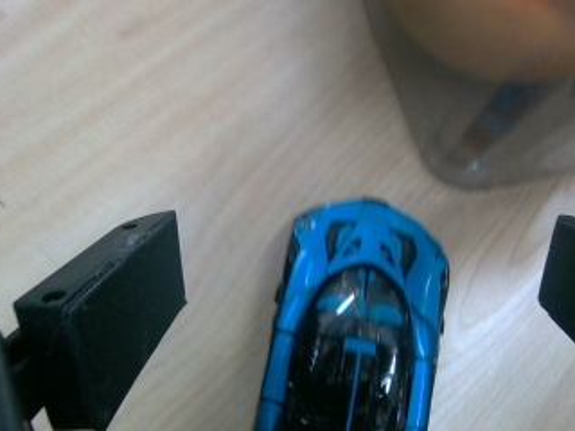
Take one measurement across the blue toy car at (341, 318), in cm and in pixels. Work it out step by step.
Actual size ≈ 6.2 cm
Edge pixels: (279, 309), (439, 334)
Size in the image = √((439 - 279)² + (334 - 309)²) = 162 px
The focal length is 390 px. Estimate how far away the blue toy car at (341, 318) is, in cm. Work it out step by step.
Distance from the camera = focal length · actual size / size in the image = 390 · 6.2 / 162 = 14.9 cm
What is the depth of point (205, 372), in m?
0.163
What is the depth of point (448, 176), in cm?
19.5
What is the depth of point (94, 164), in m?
0.186
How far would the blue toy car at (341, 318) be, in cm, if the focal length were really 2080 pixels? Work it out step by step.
Distance from the camera = focal length · actual size / size in the image = 2080 · 6.2 / 162 = 79.6 cm
